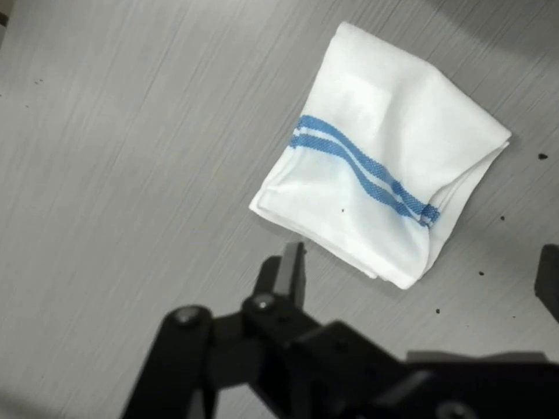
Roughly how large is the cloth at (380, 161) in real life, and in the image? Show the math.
Real size ≈ 17.5 cm
Opposite edges: (331, 251), (433, 66)
Size in pixels = √((433 − 331)² + (251 − 66)²) = 211 px
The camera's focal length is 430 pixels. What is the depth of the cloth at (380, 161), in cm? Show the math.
Depth = focal length × real size / size in pixels = 430 × 17.5 / 211 = 35.7 cm
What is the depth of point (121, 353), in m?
0.461
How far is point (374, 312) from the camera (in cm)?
41.1
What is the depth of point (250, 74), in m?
0.322
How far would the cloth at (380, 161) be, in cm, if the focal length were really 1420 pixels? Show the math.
Depth = focal length × real size / size in pixels = 1420 × 17.5 / 211 = 117.8 cm
